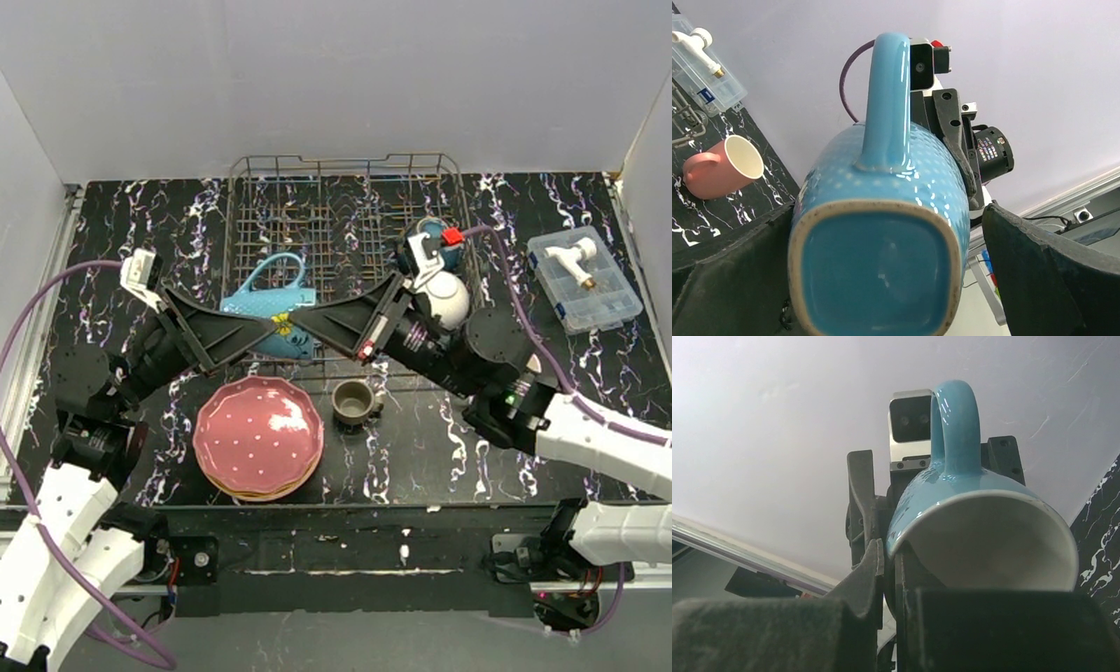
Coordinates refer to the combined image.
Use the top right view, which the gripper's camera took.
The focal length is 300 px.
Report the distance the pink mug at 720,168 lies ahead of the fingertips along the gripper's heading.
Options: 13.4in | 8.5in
8.5in
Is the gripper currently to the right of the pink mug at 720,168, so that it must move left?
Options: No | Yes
Yes
